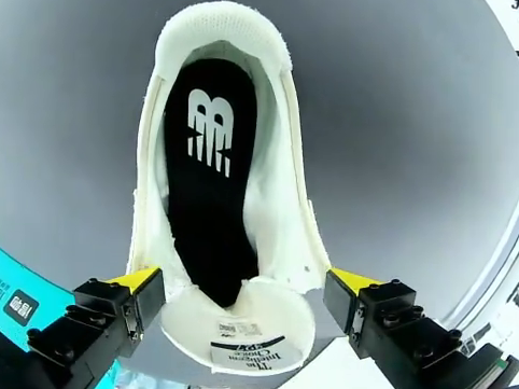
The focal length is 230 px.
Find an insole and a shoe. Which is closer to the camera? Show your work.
Insole: at (210, 112), depth ≈ 13.8 cm
Shoe: at (224, 217), depth ≈ 16.6 cm
Compare the depths: 13.8 < 16.6
Answer: insole
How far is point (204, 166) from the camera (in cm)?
15.3
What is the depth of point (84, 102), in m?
0.165
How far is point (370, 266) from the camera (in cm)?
25.4
